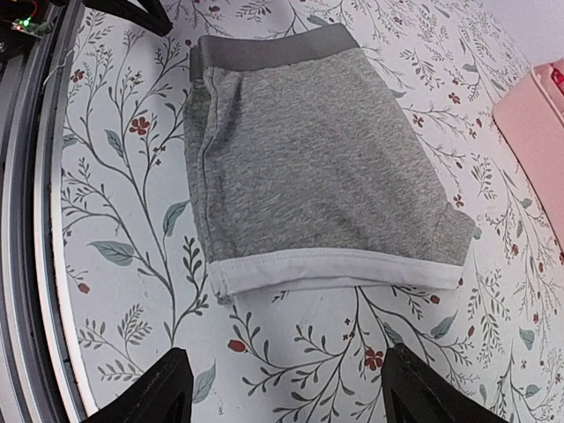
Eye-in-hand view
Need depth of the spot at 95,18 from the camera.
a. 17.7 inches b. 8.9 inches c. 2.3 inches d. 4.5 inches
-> b.
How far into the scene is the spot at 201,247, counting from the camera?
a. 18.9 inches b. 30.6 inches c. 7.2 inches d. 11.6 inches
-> c.
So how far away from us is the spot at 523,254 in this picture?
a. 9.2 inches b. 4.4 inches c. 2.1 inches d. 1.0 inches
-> a.
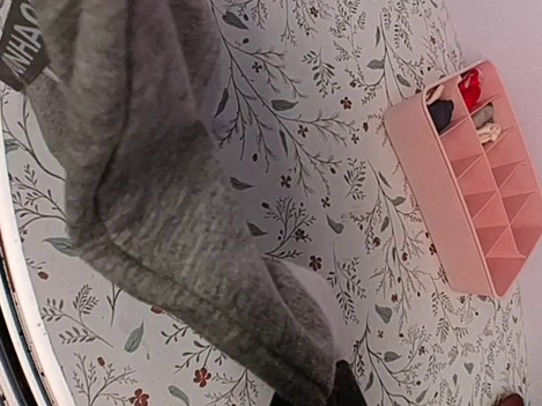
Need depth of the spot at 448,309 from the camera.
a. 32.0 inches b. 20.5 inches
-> b.
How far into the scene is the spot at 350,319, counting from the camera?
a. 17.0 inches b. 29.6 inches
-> a.
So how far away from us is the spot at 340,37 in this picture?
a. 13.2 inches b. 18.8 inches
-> b.
